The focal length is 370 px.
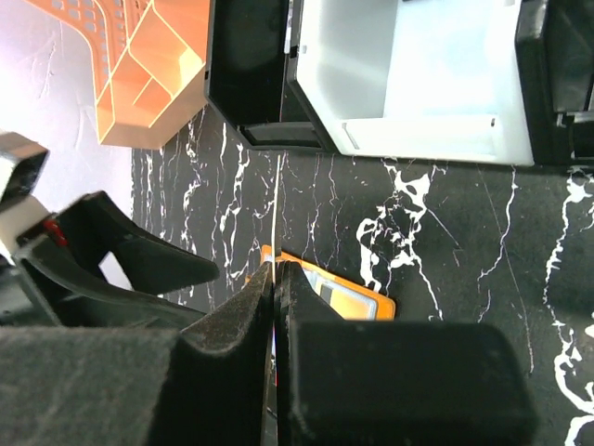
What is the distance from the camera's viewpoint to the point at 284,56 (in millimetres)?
339

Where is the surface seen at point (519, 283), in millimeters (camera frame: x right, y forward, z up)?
(123, 201, -32)

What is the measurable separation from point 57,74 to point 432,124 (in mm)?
684

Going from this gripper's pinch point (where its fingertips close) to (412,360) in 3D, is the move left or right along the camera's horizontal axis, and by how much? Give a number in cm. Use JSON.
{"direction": "right", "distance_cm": 1.8}

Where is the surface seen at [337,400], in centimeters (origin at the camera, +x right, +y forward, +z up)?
(0.4, 3.3, -1.6)

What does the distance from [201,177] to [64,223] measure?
0.779 ft

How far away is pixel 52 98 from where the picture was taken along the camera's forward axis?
2.048ft

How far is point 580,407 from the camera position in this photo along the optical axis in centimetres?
18.3

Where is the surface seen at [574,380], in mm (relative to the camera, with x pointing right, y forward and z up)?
(140, 184, -78)

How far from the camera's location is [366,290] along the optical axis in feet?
0.91

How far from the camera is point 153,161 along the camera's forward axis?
60.9 cm

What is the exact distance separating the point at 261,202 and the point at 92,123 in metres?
0.47

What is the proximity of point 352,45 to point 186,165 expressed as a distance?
0.35 m

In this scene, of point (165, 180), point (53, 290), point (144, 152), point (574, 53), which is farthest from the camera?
point (144, 152)

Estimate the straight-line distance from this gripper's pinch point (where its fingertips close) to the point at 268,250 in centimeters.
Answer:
22.2

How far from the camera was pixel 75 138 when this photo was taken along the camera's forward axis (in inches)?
25.74

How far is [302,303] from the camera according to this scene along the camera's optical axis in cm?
9.5

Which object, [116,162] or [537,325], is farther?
[116,162]

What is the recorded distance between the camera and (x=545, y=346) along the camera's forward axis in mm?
192

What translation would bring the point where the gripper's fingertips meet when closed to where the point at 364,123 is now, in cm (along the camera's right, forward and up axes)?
(4.8, 7.0, 7.9)

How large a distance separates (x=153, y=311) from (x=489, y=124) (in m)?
0.21

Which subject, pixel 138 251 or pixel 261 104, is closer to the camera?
pixel 138 251

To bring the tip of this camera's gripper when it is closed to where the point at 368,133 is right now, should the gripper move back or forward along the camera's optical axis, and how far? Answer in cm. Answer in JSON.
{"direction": "forward", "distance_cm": 7.3}

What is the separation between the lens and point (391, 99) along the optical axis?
256 mm

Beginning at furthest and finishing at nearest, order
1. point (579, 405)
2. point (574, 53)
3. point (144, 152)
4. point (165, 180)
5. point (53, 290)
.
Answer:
point (144, 152) > point (165, 180) > point (53, 290) > point (579, 405) > point (574, 53)

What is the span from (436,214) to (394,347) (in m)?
0.22

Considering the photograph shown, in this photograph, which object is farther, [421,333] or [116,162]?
[116,162]
